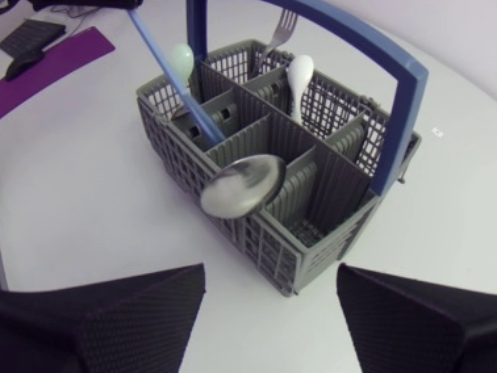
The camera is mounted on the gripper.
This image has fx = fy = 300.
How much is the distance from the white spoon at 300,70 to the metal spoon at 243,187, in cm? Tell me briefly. Going straight from the white spoon at 300,70 to the metal spoon at 243,187 covers 18.4 centimetres.
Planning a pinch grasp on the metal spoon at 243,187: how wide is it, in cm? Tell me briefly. Width-wise, the metal spoon at 243,187 comes in at 2.6 centimetres.
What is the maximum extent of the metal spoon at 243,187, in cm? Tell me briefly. The actual length of the metal spoon at 243,187 is close to 4.6 centimetres.
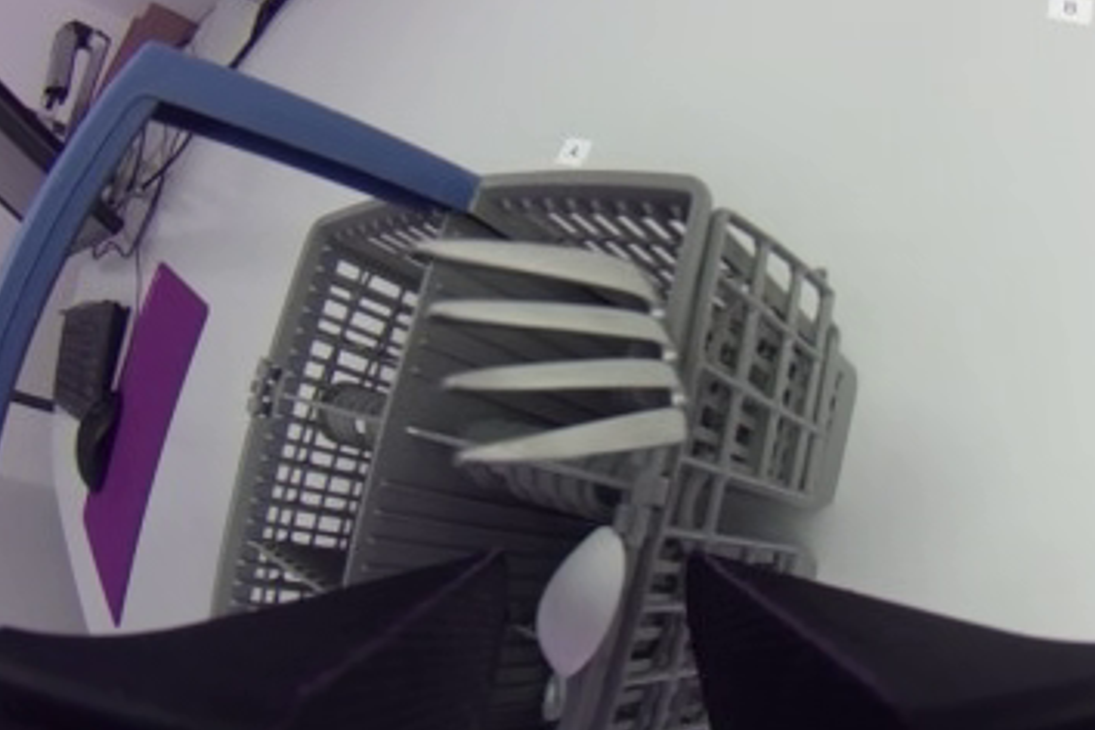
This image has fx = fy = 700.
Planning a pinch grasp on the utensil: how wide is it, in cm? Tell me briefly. Width-wise, the utensil comes in at 1.3 centimetres.
